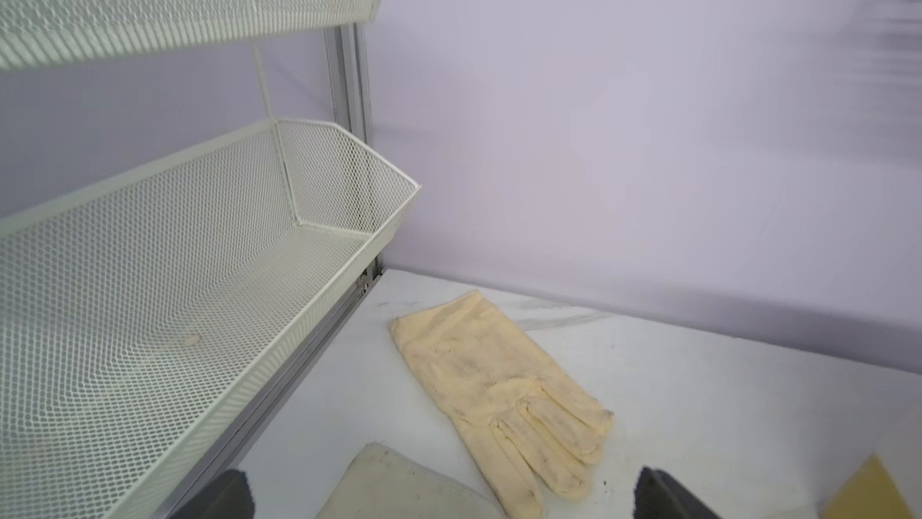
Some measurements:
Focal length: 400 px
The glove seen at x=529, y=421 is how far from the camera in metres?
around 0.367 metres
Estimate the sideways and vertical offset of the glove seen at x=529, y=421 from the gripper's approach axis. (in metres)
right 0.076 metres / down 0.197 metres
